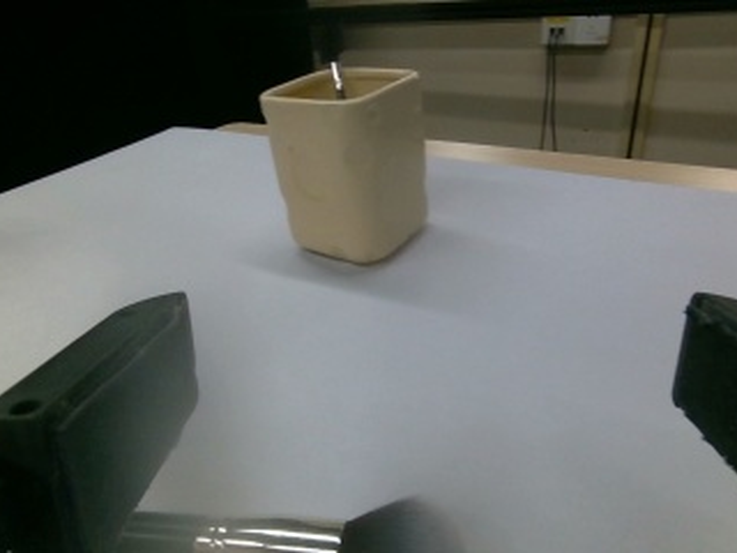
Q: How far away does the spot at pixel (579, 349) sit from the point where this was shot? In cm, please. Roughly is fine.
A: 24 cm or so.
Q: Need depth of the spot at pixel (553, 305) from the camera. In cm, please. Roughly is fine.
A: About 27 cm.
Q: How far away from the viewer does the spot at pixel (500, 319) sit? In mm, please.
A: I'd say 269 mm.
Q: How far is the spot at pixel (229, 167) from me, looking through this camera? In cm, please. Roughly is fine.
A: I'd say 54 cm.
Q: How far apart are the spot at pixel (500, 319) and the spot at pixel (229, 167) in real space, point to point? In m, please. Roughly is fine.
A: 0.37 m
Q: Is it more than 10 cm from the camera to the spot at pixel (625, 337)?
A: yes
